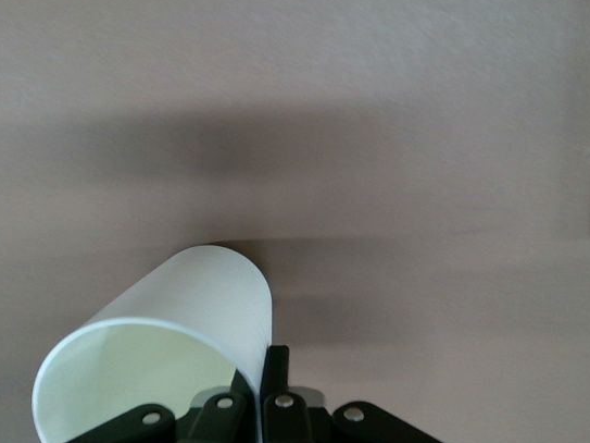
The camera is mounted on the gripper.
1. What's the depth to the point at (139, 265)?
About 8.2 inches
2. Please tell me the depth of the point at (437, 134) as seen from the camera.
About 7.1 inches
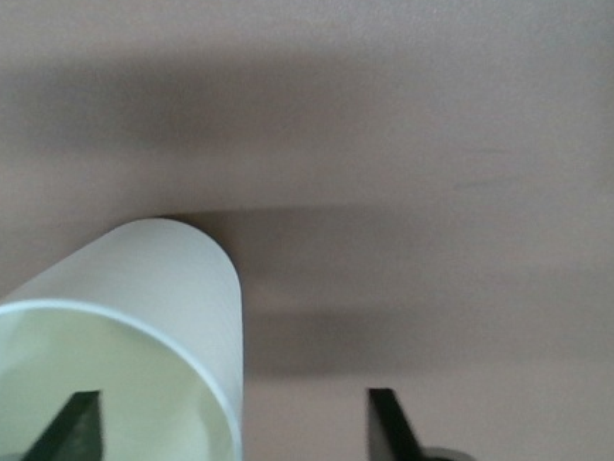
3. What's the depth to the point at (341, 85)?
About 7.0 inches
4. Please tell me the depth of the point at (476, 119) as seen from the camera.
About 7.1 inches
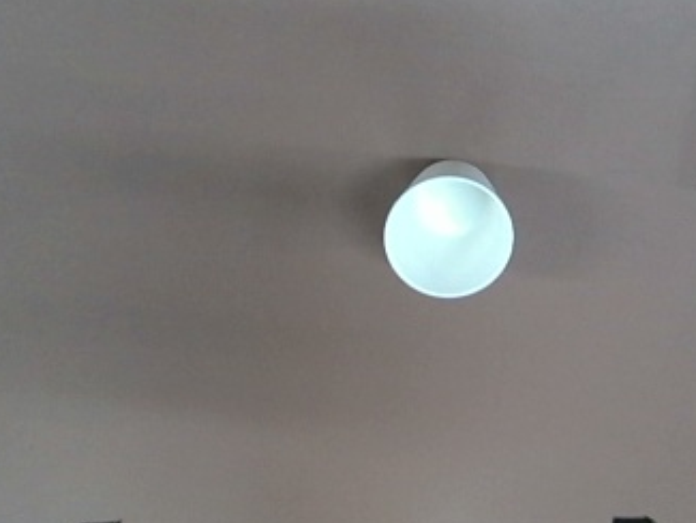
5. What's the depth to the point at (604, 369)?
About 23.6 inches
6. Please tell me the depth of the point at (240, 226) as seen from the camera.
About 23.7 inches
